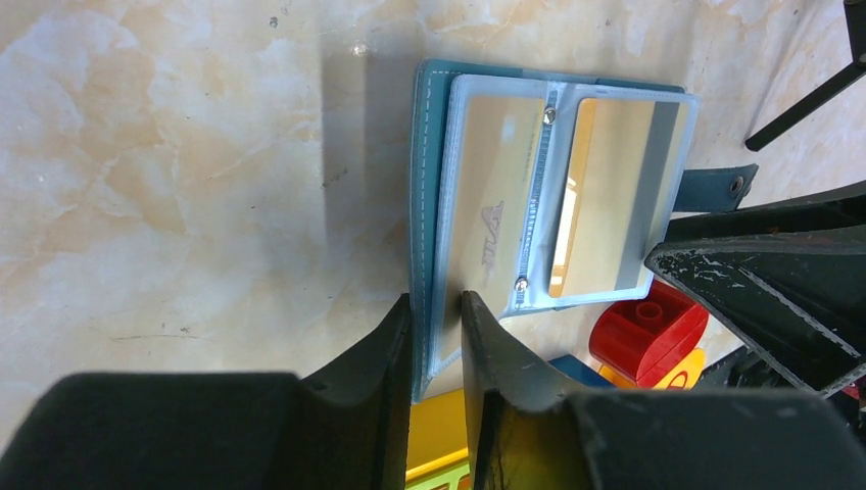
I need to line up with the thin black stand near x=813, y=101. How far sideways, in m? right 0.211 m
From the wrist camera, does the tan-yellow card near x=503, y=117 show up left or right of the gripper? right
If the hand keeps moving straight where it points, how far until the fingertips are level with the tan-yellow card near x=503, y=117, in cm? 4.1 cm
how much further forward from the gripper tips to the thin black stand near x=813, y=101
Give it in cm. 14.0 cm
